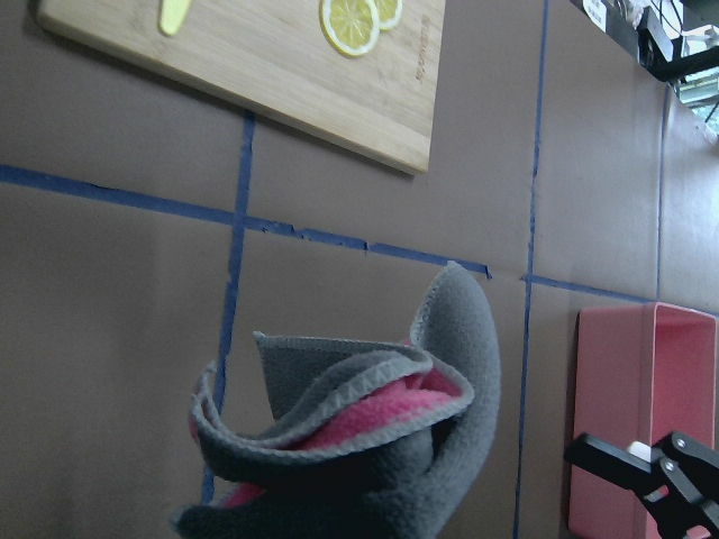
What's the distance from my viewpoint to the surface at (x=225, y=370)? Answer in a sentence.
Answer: The surface at (x=225, y=370) sits 0.384 metres from the camera.
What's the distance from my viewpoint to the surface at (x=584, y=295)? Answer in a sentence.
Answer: The surface at (x=584, y=295) sits 0.738 metres from the camera.
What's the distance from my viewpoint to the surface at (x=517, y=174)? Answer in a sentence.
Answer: The surface at (x=517, y=174) sits 0.634 metres from the camera.
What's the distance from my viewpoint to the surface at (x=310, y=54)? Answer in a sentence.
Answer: The surface at (x=310, y=54) sits 0.421 metres from the camera.
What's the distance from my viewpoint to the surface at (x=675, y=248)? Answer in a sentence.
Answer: The surface at (x=675, y=248) sits 0.973 metres from the camera.
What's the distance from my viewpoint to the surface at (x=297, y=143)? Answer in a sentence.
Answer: The surface at (x=297, y=143) sits 0.429 metres from the camera.
